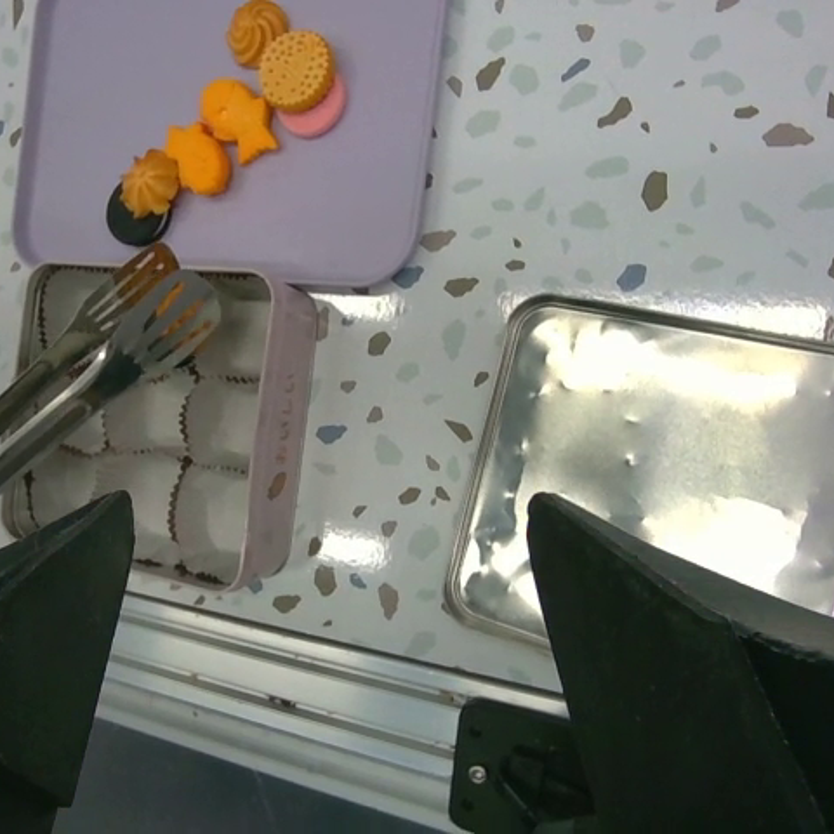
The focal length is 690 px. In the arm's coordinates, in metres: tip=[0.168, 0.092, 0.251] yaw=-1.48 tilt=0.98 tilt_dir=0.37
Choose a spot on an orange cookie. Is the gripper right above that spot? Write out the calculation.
Orange cookie: at (296, 65)
Where the gripper would land: (503, 480)
Offset right in the image: about -0.113 m
Offset up in the image: about 0.244 m
Image right, in the arm's axes = (cos(yaw), sin(yaw)) = (cos(-1.48), sin(-1.48)) = (0.091, -0.996)
Image up, in the arm's axes = (-sin(yaw), cos(yaw)) = (0.996, 0.091)
Move = offset right * image right + offset up * image up = -0.113 * (0.091, -0.996) + 0.244 * (0.996, 0.091) = (0.233, 0.135) m
New position = tip + move = (0.168, 0.092) + (0.233, 0.135) = (0.401, 0.227) m
Length of the move = sqrt(0.233^2 + 0.135^2) = 0.269 m
Lined up (within 0.02 m)? 0.269 >= 0.02, so no
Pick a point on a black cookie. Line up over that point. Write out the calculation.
Black cookie: at (131, 230)
Where the gripper would land: (503, 480)
Offset right in the image: about -0.237 m
Offset up in the image: about 0.162 m
Image right, in the arm's axes = (cos(yaw), sin(yaw)) = (cos(-1.48), sin(-1.48)) = (0.091, -0.996)
Image up, in the arm's axes = (-sin(yaw), cos(yaw)) = (0.996, 0.091)
Move = offset right * image right + offset up * image up = -0.237 * (0.091, -0.996) + 0.162 * (0.996, 0.091) = (0.140, 0.251) m
New position = tip + move = (0.168, 0.092) + (0.140, 0.251) = (0.308, 0.343) m
Length of the move = sqrt(0.140^2 + 0.251^2) = 0.287 m
Lined up before the move (within 0.02 m)? 0.287 >= 0.02, so no
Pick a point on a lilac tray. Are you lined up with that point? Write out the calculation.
Lilac tray: at (324, 212)
Where the gripper would land: (503, 480)
Offset right in the image: about -0.105 m
Offset up in the image: about 0.161 m
Image right, in the arm's axes = (cos(yaw), sin(yaw)) = (cos(-1.48), sin(-1.48)) = (0.091, -0.996)
Image up, in the arm's axes = (-sin(yaw), cos(yaw)) = (0.996, 0.091)
Move = offset right * image right + offset up * image up = -0.105 * (0.091, -0.996) + 0.161 * (0.996, 0.091) = (0.151, 0.119) m
New position = tip + move = (0.168, 0.092) + (0.151, 0.119) = (0.319, 0.211) m
Length of the move = sqrt(0.151^2 + 0.119^2) = 0.192 m
Lined up (within 0.02 m)? 0.192 >= 0.02, so no
